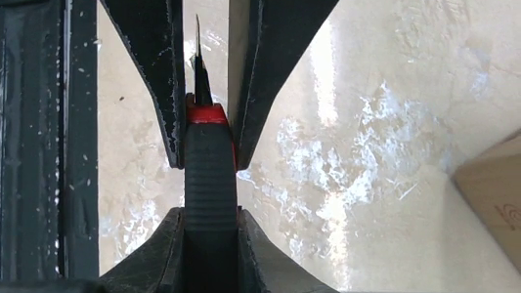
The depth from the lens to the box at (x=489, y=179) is 260 mm.
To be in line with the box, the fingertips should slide 188 mm to the right.
